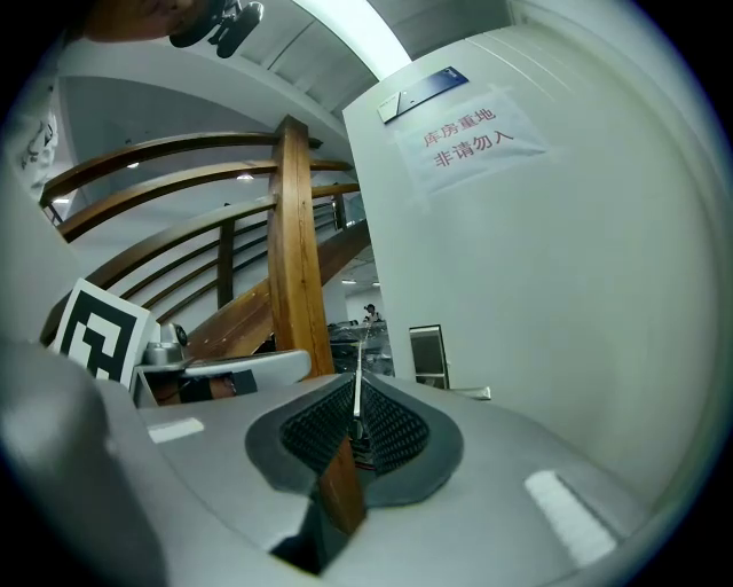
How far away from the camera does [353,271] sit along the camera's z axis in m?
3.06

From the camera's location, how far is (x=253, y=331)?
55.7 cm

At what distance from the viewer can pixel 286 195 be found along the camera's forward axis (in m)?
0.61

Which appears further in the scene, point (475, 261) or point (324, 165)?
point (324, 165)

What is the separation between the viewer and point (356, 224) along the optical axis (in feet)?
4.22

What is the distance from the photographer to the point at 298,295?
0.58m

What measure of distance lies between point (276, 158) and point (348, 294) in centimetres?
246.0

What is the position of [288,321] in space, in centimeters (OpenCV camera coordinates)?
(-26.2, 10.2, 55.0)

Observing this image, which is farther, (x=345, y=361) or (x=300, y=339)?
(x=345, y=361)

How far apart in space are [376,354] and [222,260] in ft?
5.85

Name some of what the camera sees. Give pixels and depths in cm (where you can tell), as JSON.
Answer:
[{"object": "lock plate", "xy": [427, 355], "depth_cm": 34.8}, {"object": "key", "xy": [357, 383]}, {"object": "paper notice", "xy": [470, 133]}]

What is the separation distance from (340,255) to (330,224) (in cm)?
214.4

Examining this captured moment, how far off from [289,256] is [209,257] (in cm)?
163.1

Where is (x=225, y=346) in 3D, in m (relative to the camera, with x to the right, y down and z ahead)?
(-0.464, 0.184, 0.465)

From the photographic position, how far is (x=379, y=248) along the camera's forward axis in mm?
431

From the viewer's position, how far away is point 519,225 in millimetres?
246

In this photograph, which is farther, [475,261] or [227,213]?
[227,213]

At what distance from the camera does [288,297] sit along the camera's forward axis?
0.55m
